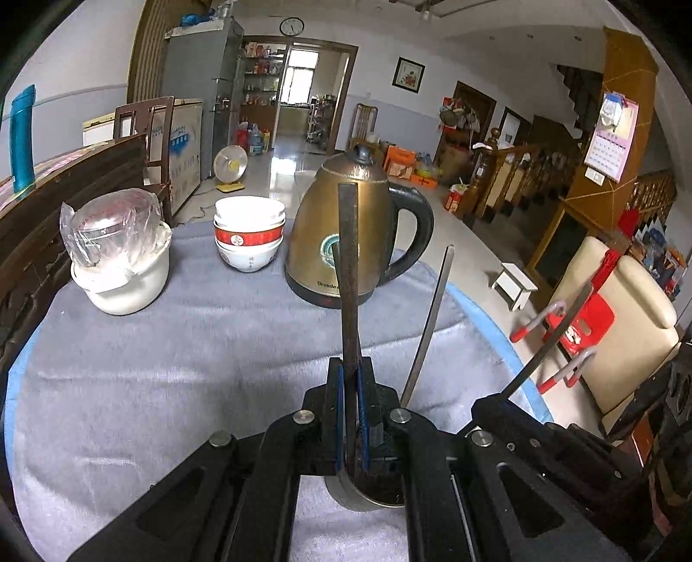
Q: what depth is point (197, 224) at
(A) 0.13m (B) 0.52m (C) 0.06m (D) 0.26m
A: B
Q: What distance separates point (446, 154) from point (469, 234)?
(A) 1.63m (B) 2.37m (C) 1.13m (D) 0.78m
A: B
Q: How far does the camera sit from point (511, 156)?
(A) 23.39m (B) 2.29m (C) 4.96m (D) 10.78m
A: B
Q: Distance, point (146, 451) to point (197, 224)?
(A) 0.34m (B) 0.48m
A: B
